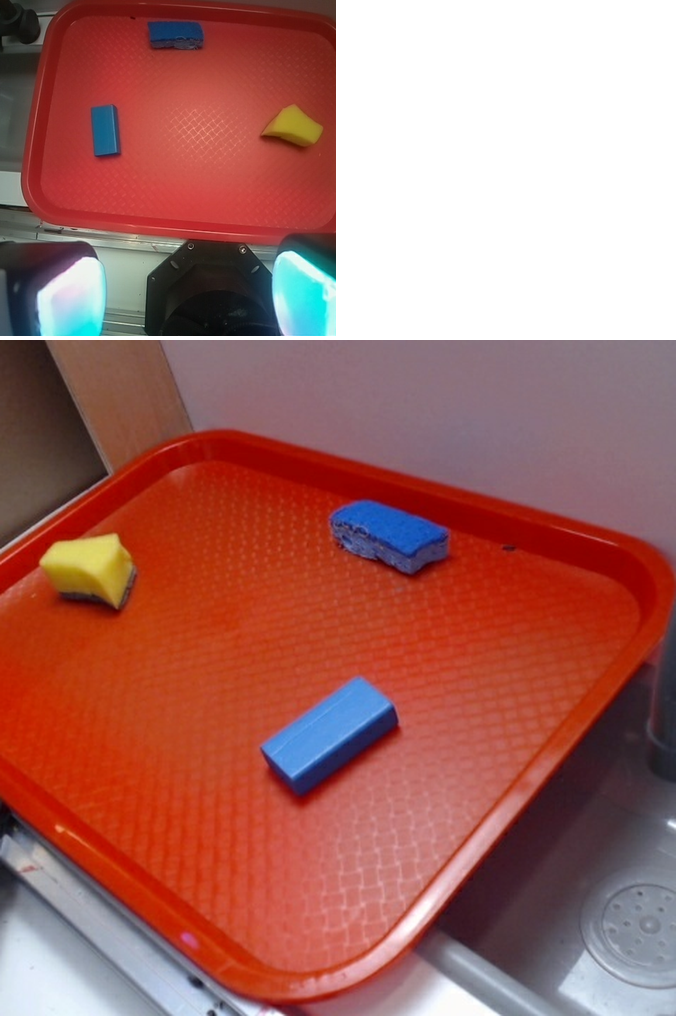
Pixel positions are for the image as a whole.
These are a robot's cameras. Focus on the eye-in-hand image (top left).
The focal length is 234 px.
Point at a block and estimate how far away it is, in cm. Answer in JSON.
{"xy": [105, 130], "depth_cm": 28.3}
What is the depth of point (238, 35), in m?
0.307
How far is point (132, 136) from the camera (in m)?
0.297
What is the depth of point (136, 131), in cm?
29.8
